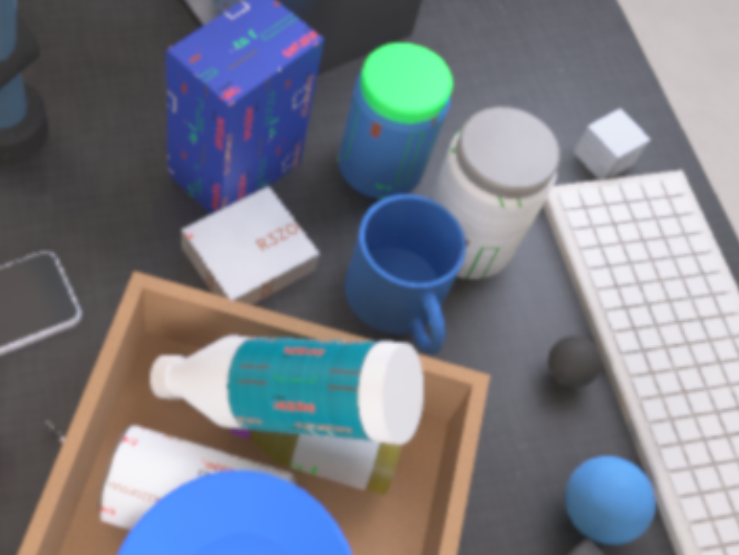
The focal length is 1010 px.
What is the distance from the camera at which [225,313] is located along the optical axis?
0.705 meters

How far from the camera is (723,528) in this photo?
29.62 inches

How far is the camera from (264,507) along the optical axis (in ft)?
2.076

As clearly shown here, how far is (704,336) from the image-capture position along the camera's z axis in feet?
2.717

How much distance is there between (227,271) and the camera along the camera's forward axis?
772 millimetres

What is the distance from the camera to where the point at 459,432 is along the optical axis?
2.316ft

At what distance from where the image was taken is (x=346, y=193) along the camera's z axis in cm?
85.9

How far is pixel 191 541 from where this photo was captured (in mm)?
641

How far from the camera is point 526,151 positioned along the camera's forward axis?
0.742m
